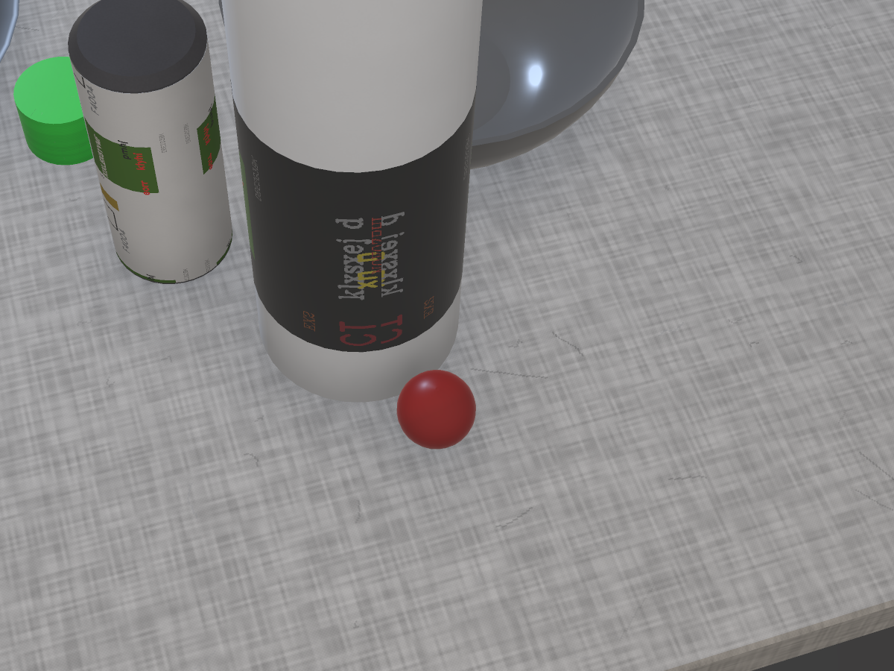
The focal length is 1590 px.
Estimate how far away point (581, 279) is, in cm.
71.6
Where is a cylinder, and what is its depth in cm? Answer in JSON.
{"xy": [52, 112], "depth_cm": 71.9}
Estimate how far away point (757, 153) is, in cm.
75.9
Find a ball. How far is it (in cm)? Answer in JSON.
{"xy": [436, 409], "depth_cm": 64.0}
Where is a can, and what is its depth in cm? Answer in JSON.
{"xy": [154, 135], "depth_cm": 61.8}
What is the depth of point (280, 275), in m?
0.616
